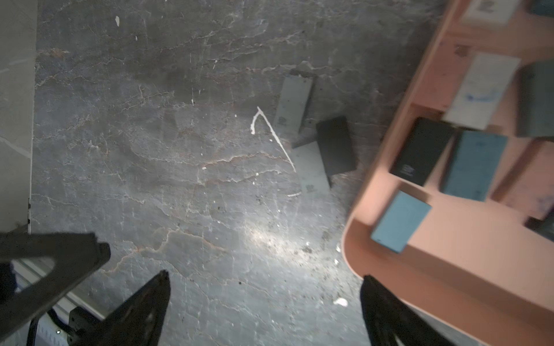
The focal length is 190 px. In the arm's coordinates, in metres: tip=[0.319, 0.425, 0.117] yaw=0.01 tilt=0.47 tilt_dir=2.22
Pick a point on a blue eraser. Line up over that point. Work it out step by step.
Blue eraser: pixel (406, 212)
Spot straight below the gripper: (298, 217)
Offset right in the image ≈ 0.088 m
Offset up in the image ≈ 0.015 m
Image right, in the arm's axes = (cos(yaw), sin(yaw)) = (cos(0.01), sin(0.01)) = (1.000, 0.010)
Image up, in the arm's axes = (-sin(yaw), cos(yaw)) = (-0.010, 1.000)
Move = offset right × image right + offset up × image up = 0.088 × (1.000, 0.010) + 0.015 × (-0.010, 1.000) = (0.088, 0.016) m
New position = tip + move = (0.319, 0.425) + (0.088, 0.016) = (0.407, 0.441) m
Length of the move = √(0.088² + 0.016²) = 0.089 m
Lined up before the move (within 0.02 m)? 0.089 ≥ 0.02, so no
